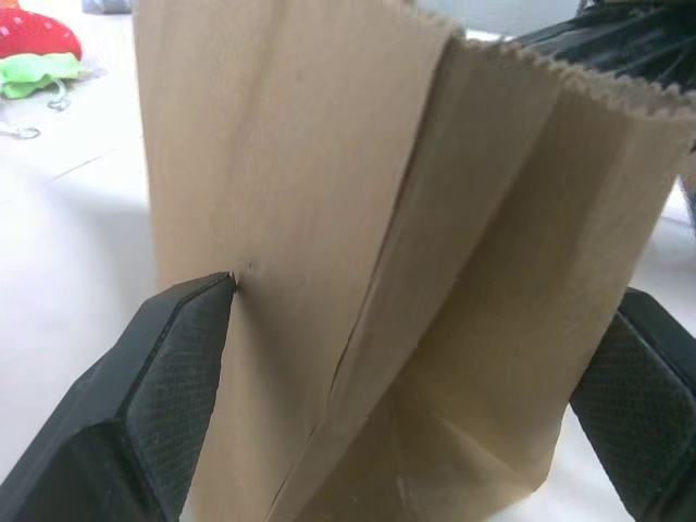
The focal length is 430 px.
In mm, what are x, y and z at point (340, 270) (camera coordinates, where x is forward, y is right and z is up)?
(66, -1, -1)

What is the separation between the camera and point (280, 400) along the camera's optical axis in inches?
3.44

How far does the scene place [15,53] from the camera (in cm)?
36.0

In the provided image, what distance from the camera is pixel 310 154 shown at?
0.071 meters

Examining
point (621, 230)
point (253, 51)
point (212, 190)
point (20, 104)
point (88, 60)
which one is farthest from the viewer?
point (88, 60)

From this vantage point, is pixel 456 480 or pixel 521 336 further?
pixel 456 480

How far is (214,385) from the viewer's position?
80 mm

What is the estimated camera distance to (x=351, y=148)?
0.062 m

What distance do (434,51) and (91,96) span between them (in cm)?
42.4

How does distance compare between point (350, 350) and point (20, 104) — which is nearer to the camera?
point (350, 350)

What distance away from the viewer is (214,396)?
8.0cm

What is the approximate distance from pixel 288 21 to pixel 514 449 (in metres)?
0.101

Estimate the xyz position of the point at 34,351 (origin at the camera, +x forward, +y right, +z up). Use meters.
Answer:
(0.171, -0.127, -0.037)

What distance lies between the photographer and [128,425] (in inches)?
2.17

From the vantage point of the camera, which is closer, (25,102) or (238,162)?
(238,162)

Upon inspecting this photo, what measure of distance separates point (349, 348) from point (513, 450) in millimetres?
59

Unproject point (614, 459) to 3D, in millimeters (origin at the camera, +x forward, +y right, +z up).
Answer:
(72, 46, -34)

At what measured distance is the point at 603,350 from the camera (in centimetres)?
7.4

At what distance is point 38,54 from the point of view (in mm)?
370

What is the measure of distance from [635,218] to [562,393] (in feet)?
0.125

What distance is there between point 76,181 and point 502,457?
0.288 meters

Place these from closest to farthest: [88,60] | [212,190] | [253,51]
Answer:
[253,51], [212,190], [88,60]

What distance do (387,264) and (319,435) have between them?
0.039 meters
